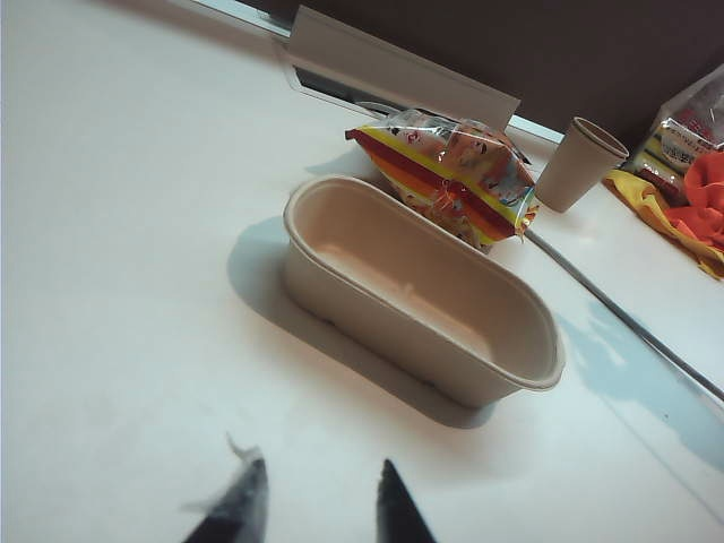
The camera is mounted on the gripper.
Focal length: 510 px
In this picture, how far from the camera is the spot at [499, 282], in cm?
Around 35.5 centimeters.
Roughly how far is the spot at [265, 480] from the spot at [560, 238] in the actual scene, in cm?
Somewhere around 47.7 centimeters.
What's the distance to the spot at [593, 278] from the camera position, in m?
Somewhere near 0.553 meters.
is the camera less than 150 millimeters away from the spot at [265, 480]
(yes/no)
No.
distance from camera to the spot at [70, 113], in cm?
34.2 centimeters from the camera.
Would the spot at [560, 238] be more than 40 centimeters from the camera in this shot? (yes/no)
Yes.
